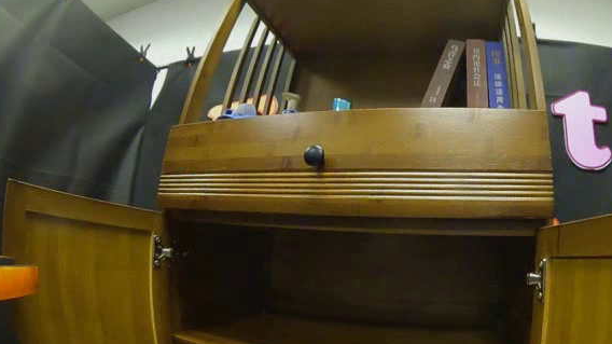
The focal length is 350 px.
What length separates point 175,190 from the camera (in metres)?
0.52

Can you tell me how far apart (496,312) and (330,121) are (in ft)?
2.01

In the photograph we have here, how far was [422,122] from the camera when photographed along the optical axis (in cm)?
39.6

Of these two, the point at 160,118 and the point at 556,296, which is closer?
the point at 556,296

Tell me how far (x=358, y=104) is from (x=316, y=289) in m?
0.56

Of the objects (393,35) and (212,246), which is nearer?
(212,246)

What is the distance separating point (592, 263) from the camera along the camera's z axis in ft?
0.64

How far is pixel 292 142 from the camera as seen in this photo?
0.46 m

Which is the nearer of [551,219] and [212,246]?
[551,219]

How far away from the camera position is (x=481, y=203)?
0.34m

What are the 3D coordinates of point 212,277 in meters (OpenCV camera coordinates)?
(-0.205, 0.234, 0.671)

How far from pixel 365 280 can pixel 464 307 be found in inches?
9.76

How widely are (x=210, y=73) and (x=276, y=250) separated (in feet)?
1.68

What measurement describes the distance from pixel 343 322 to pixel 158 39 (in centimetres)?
248.4

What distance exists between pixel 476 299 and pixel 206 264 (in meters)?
0.60

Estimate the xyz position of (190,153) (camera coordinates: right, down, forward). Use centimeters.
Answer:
(-18.8, -3.5, 53.2)

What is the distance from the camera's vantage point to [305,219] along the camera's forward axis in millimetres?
435

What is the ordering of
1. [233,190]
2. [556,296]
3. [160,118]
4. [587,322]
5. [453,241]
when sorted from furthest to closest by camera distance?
[160,118]
[453,241]
[233,190]
[556,296]
[587,322]

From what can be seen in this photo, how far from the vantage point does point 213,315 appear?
65.2 centimetres

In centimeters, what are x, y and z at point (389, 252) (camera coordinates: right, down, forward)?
(19.2, 21.8, 77.9)

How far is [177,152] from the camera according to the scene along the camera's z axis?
54.3 cm

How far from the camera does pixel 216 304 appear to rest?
0.67 metres

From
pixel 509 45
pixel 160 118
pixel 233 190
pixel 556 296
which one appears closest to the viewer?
pixel 556 296
